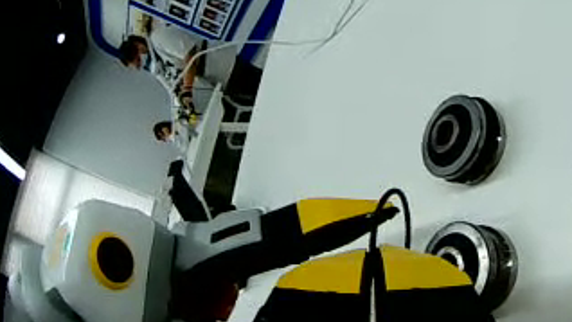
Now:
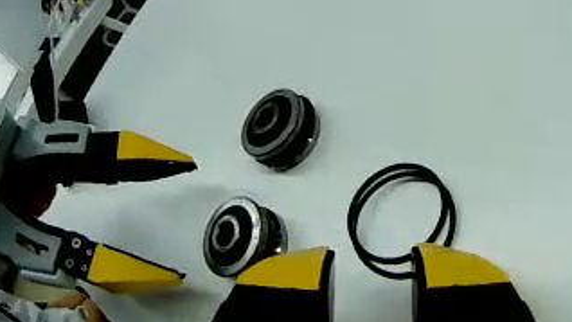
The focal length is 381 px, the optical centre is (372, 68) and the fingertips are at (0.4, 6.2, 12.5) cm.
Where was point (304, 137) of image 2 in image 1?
[493, 137]
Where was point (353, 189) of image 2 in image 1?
out of view
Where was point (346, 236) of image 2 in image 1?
out of view
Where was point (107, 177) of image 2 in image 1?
[294, 257]
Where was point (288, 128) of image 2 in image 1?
[474, 134]
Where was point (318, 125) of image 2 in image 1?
[502, 120]
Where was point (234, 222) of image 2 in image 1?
[454, 251]
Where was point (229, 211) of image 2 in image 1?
[443, 243]
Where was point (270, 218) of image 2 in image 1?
[491, 233]
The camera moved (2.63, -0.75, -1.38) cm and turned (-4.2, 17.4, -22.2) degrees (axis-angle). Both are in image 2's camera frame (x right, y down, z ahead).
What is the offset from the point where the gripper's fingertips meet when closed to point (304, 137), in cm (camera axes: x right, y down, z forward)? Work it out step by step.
In image 1: (493, 137)
Lens distortion: too large to triangulate
Depth by eye ≈ 19.0 cm
Right of the camera = (x - centre x) × depth / focal length = (304 - 372) × 19.0 / 381 = -3.4 cm
Down from the camera = (y - centre y) × depth / focal length = (137 - 68) × 19.0 / 381 = 3.4 cm
Offset = (right, down, depth) - fingertips = (-3.4, 3.4, 19.0) - (0.4, 6.2, 12.5) = (-3.8, -2.8, 6.5) cm
If I closed now, would that point be between the fingertips? no
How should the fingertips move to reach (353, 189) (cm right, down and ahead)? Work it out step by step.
In image 1: out of view, so can't triangulate
Depth by eye ≈ 16.6 cm
Right of the camera ≈ -0.8 cm
Down from the camera ≈ 5.5 cm
Offset = (right, down, depth) - fingertips = (-0.8, 5.5, 16.6) - (0.4, 6.2, 12.5) = (-1.2, -0.7, 4.1) cm
If I closed now, would that point be between the fingertips? no
